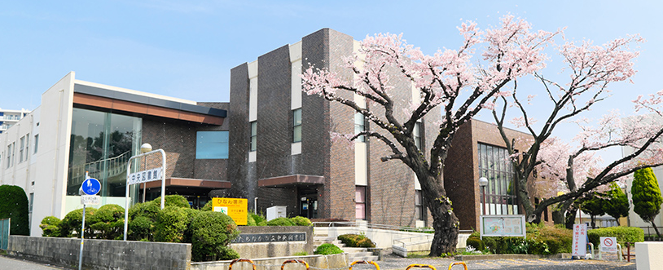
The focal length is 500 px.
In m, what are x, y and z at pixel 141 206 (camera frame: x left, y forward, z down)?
(5.45, 14.42, 2.05)

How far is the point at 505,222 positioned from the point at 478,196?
11712 millimetres

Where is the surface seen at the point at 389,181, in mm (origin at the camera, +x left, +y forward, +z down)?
(-3267, 28136, 2601)

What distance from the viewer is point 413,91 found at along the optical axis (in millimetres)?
30496

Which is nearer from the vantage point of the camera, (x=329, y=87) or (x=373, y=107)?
(x=329, y=87)

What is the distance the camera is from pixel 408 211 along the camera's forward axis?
2864 cm

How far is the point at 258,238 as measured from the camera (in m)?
14.8

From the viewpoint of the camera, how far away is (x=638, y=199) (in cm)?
3822

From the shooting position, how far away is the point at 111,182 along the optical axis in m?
26.2

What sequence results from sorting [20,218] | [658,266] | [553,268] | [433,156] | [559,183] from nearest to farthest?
[658,266], [553,268], [433,156], [20,218], [559,183]

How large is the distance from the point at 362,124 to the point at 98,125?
1421 centimetres

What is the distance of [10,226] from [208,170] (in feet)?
34.6

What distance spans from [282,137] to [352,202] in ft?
18.2

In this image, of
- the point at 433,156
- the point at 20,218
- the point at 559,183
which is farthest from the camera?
the point at 559,183

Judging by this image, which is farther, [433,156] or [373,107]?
[373,107]

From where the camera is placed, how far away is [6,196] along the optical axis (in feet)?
84.7

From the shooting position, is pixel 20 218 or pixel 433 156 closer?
pixel 433 156

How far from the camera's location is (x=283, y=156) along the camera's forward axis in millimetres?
27956

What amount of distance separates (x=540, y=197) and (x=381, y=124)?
79.9 ft

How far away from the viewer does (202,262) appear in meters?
12.1

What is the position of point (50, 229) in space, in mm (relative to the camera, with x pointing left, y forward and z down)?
(11144, 20008, 3751)

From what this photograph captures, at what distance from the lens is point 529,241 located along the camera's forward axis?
2085 centimetres

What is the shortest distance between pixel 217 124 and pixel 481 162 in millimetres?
17487
